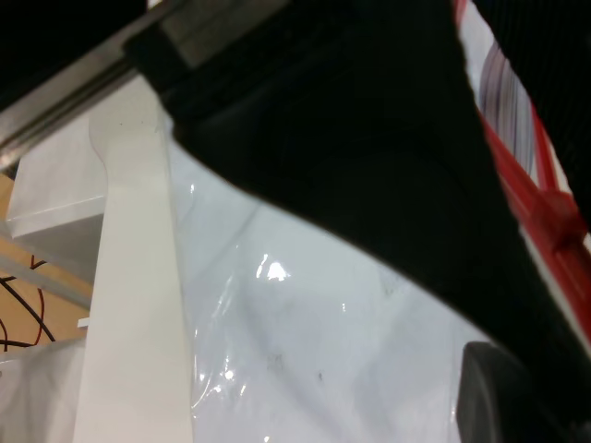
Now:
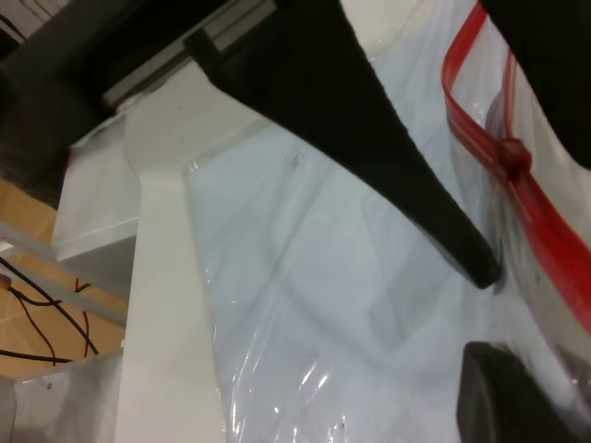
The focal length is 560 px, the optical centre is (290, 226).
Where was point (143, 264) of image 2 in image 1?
[112, 269]
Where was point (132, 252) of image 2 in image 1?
[95, 232]
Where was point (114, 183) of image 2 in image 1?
[78, 157]
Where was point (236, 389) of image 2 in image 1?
[215, 426]
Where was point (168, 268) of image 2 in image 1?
[140, 276]
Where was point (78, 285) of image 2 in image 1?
[34, 262]
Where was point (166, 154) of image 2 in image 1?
[142, 144]
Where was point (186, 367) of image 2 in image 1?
[158, 394]
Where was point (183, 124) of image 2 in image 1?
[163, 110]
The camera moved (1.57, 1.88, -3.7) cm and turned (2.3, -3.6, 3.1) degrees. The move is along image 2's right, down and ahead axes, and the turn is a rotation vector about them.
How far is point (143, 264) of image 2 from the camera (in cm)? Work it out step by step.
Same point in image 1: (112, 269)
Lens distortion: small
Corrected for the turn = (112, 269) rotated by (-2.3, 3.6, -3.1) degrees = (152, 299)
Parallax in y = 299 − 264 = 35 px
Pixels from centre = 299 − 226 = 73 px
Depth = (focal length × move down − pixels from centre × move ahead) / parallax = (560 × 1.88 − 73 × (-3.7)) / 35 = (1052.8 − (-270.1)) / 35 = 1322.9 / 35 = 37.8 cm
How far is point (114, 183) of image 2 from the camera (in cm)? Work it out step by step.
Same point in image 1: (78, 157)
Lens distortion: small
Corrected for the turn = (78, 157) rotated by (-2.3, 3.6, -3.1) degrees = (115, 191)
Parallax in y = 191 − 183 = 8 px, too small to triangulate
Depth ≈ 104.5 cm
